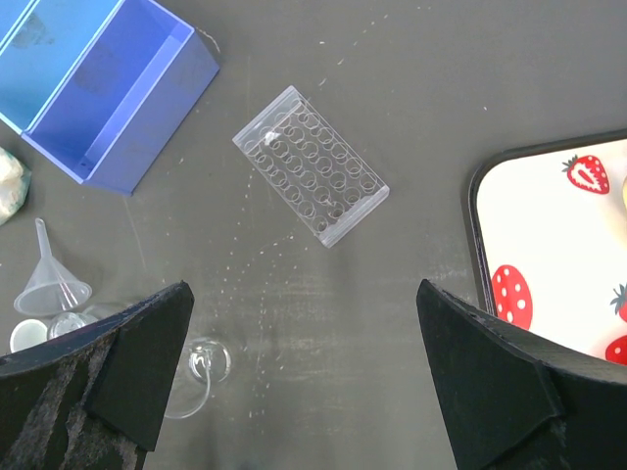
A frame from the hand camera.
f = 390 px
Compute the norm of the vector from the spot at pixel (434,365) to the spot at pixel (476,434).
1. 0.018 metres
2. 0.060 metres
3. 0.110 metres
4. 0.033 metres

4

Which one is farther, camera-wise: the spot at pixel (476,434) or the spot at pixel (219,92)?
1. the spot at pixel (476,434)
2. the spot at pixel (219,92)

2

Which one is farther, camera-wise: the spot at pixel (455,434) or the spot at pixel (206,205)?
1. the spot at pixel (206,205)
2. the spot at pixel (455,434)

1

